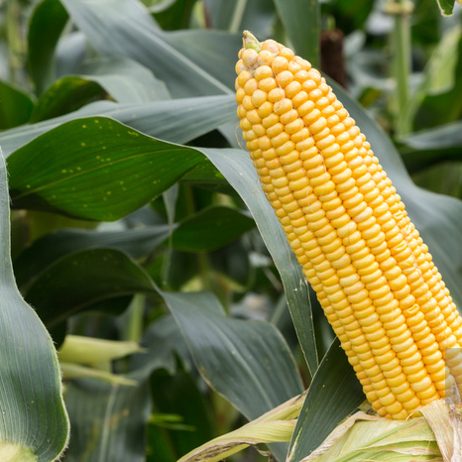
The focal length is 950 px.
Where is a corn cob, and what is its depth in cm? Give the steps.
Location: (349, 234)
Opposite edges: (248, 35), (432, 398)
Size in the image = √((432 - 248)² + (398 - 35)²) = 407 px
Actual size ≈ 18.0 cm
Distance from the camera = focal length × actual size / size in the image = 950 × 18.0 / 407 = 42.0 cm
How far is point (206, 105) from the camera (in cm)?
53.0
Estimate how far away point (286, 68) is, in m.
0.41
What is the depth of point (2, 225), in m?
0.45
